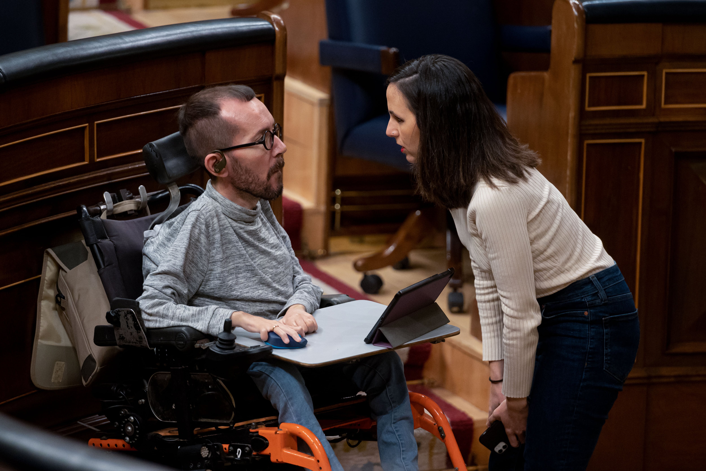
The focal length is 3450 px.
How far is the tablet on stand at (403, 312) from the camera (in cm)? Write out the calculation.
Edges: (364, 341), (453, 269)
Physical size ≈ 27.1 cm
Size in the image = sqrt((453 - 364)^2 + (341 - 269)^2) = 114 px
Distance from the camera = focal length * physical size / size in the image = 3450 * 27.1 / 114 = 820.1 cm
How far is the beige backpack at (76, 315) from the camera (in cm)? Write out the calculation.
Edges: (49, 248), (83, 385)
Physical size ≈ 34.6 cm
Size in the image = sqrt((83 - 49)^2 + (385 - 248)^2) = 141 px
Distance from the camera = focal length * physical size / size in the image = 3450 * 34.6 / 141 = 846.6 cm
